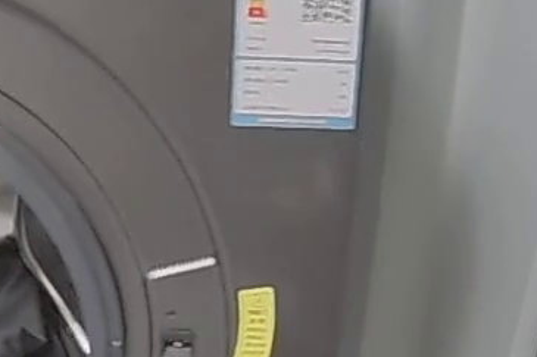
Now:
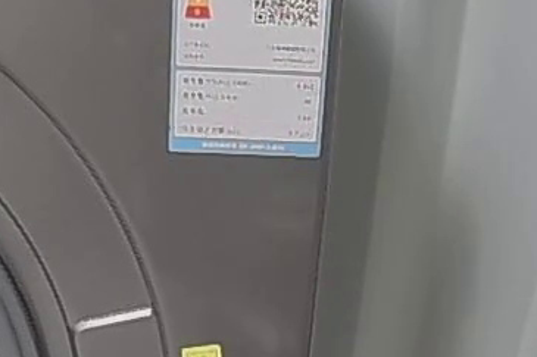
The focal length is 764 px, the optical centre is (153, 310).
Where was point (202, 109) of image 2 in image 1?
[258, 90]
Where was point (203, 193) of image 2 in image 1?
[258, 162]
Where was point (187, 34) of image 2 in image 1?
[247, 29]
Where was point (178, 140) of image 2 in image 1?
[239, 115]
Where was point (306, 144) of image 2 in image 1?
[344, 120]
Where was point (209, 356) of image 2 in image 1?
[263, 297]
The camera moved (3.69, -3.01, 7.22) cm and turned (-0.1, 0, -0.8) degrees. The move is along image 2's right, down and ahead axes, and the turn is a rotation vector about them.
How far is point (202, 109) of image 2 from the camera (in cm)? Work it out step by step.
Match in image 1: (258, 90)
Lens distortion: too large to triangulate
Depth by eye ≈ 32.5 cm
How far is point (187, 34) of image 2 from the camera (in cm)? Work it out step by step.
Match in image 1: (247, 29)
Lens distortion: too large to triangulate
Depth by eye ≈ 31.3 cm
